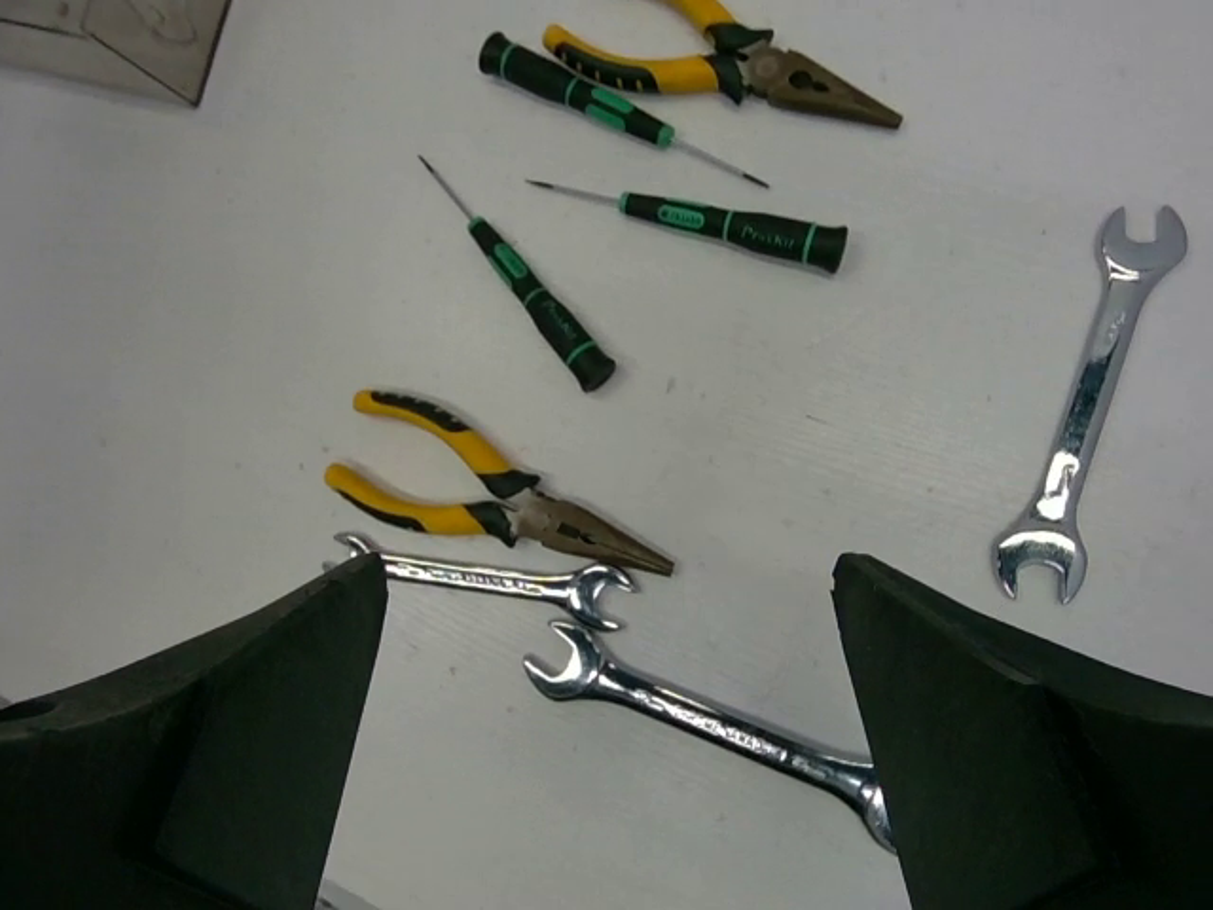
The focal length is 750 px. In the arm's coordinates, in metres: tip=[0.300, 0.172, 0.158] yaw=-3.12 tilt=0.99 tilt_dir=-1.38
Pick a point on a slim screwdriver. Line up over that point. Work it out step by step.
Slim screwdriver: at (503, 57)
Going straight down, the gripper lands at: (708, 566)
Offset right in the picture ≈ -0.084 m
Offset up in the picture ≈ 0.228 m
Picture right, in the arm's axes = (cos(yaw), sin(yaw)) = (cos(-3.12), sin(-3.12)) = (-1.000, -0.022)
Picture up, in the arm's axes = (-sin(yaw), cos(yaw)) = (0.022, -1.000)
Move = offset right * picture right + offset up * picture up = -0.084 * (-1.000, -0.022) + 0.228 * (0.022, -1.000) = (0.089, -0.226) m
Target = tip + move = (0.300, 0.172) + (0.089, -0.226) = (0.389, -0.054) m
Length of the move = sqrt(0.089^2 + (-0.226)^2) = 0.243 m
Lined up before moving (within 0.02 m)? 0.243 >= 0.02, so no
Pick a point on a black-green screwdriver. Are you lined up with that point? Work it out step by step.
Black-green screwdriver: at (768, 236)
Going straight down, the gripper lands at: (708, 566)
Offset right in the picture ≈ 0.030 m
Offset up in the picture ≈ 0.132 m
Picture right, in the arm's axes = (cos(yaw), sin(yaw)) = (cos(-3.12), sin(-3.12)) = (-1.000, -0.022)
Picture up, in the arm's axes = (-sin(yaw), cos(yaw)) = (0.022, -1.000)
Move = offset right * picture right + offset up * picture up = 0.030 * (-1.000, -0.022) + 0.132 * (0.022, -1.000) = (-0.027, -0.133) m
Target = tip + move = (0.300, 0.172) + (-0.027, -0.133) = (0.273, 0.039) m
Length of the move = sqrt((-0.027)^2 + (-0.133)^2) = 0.136 m
Lined up (within 0.02 m)? 0.136 >= 0.02, so no
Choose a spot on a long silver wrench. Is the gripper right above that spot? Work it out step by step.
Long silver wrench: at (575, 592)
Going straight down, the gripper lands at: (708, 566)
Offset right in the picture ≈ -0.056 m
Offset up in the picture ≈ -0.011 m
Picture right, in the arm's axes = (cos(yaw), sin(yaw)) = (cos(-3.12), sin(-3.12)) = (-1.000, -0.022)
Picture up, in the arm's axes = (-sin(yaw), cos(yaw)) = (0.022, -1.000)
Move = offset right * picture right + offset up * picture up = -0.056 * (-1.000, -0.022) + (-0.011) * (0.022, -1.000) = (0.056, 0.012) m
Target = tip + move = (0.300, 0.172) + (0.056, 0.012) = (0.356, 0.184) m
Length of the move = sqrt(0.056^2 + 0.012^2) = 0.057 m
Lined up (within 0.02 m)? 0.057 >= 0.02, so no
